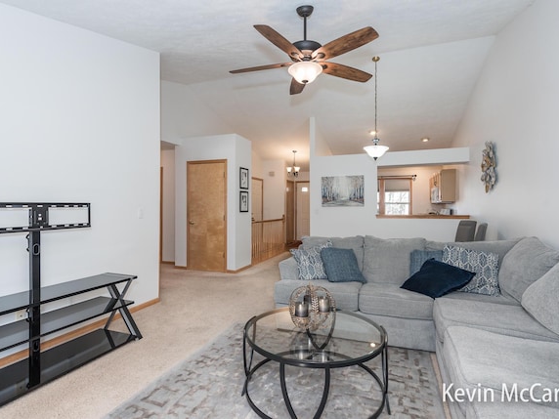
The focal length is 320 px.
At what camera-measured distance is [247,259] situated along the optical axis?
6.27 m

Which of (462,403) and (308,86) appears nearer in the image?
(462,403)

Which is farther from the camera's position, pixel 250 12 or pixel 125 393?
pixel 250 12

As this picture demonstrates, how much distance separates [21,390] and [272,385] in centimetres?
167

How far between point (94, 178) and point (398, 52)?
4374 millimetres

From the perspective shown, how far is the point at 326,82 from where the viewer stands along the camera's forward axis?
17.7ft

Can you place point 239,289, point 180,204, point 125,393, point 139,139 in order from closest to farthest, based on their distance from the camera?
1. point 125,393
2. point 139,139
3. point 239,289
4. point 180,204

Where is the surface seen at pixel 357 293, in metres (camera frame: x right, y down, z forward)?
(0.71, 0.77, 2.91)

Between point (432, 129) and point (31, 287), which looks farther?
point (432, 129)

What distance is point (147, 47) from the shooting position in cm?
384

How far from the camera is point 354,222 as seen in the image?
5859 millimetres

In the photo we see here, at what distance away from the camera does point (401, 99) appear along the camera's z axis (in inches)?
218

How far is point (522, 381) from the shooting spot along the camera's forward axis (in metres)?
1.35

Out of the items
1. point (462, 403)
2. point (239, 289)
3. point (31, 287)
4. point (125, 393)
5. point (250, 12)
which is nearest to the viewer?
point (462, 403)

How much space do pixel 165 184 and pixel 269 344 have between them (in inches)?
214

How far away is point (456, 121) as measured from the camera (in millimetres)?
6086

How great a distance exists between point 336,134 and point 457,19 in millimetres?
3556

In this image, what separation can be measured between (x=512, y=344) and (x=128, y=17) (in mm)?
4029

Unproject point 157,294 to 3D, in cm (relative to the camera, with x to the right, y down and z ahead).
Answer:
(-157, 110, 409)

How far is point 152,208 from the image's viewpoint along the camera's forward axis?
402 cm

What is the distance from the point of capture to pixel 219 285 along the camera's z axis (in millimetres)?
4926

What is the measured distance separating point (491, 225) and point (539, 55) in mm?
2105

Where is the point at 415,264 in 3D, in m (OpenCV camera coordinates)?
(1.35, 0.54, 3.15)
